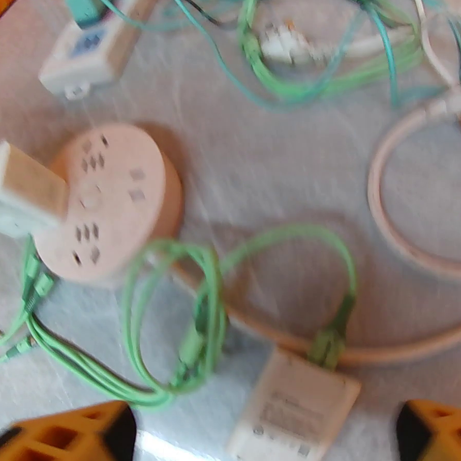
Input: If this photo were flipped vertically, top to bottom, would the loose white adapter be on the right or left side of the socket?
Output: Right.
Input: If a grasp were aimed at the exact centre of this view, on which side of the socket would the gripper close, right or left?
Output: Right.
Input: When a scanner sweeps this picture from top to bottom, does it reach the socket earlier than the loose white adapter?
Output: Yes.
